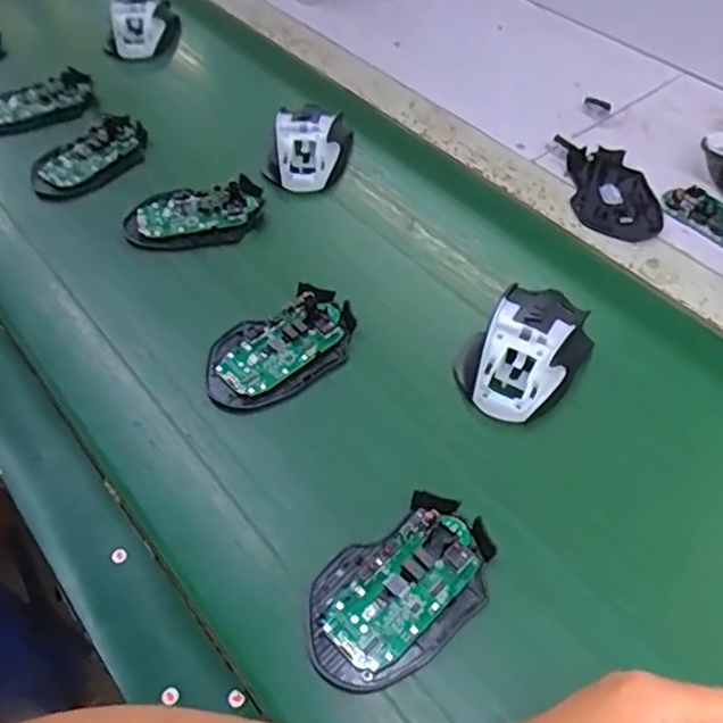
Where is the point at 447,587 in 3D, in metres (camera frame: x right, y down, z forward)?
(0.048, 0.125, 0.381)

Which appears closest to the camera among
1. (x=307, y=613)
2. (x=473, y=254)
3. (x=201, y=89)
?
(x=307, y=613)

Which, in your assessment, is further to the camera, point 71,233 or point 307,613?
point 71,233

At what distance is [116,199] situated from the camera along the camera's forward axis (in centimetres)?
66.2

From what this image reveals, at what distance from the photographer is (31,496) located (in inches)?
17.07

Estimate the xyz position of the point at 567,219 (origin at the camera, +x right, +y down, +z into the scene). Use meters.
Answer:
(0.175, -0.120, 0.583)

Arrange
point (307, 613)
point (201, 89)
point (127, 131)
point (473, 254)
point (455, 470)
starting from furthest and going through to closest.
point (201, 89) > point (127, 131) > point (473, 254) > point (455, 470) > point (307, 613)

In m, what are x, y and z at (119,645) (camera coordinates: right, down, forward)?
(-0.129, 0.152, 0.368)

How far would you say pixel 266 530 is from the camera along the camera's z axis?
1.349ft

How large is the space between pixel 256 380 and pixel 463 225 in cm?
22.8

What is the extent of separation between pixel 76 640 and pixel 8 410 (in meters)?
0.504

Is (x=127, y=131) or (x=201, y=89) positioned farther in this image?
(x=201, y=89)

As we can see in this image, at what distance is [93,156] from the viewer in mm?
630

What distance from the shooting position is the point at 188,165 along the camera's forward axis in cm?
77.3

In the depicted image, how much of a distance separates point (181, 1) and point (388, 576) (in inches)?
31.15

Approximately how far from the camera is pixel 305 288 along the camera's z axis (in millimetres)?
508

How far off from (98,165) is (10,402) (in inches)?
10.73

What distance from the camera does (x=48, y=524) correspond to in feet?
1.357

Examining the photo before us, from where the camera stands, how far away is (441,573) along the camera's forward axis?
0.385m

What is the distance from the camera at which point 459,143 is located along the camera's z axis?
2.177 ft

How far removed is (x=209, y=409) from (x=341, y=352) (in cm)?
10.0

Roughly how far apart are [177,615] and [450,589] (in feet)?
0.508

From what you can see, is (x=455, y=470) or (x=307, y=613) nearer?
(x=307, y=613)
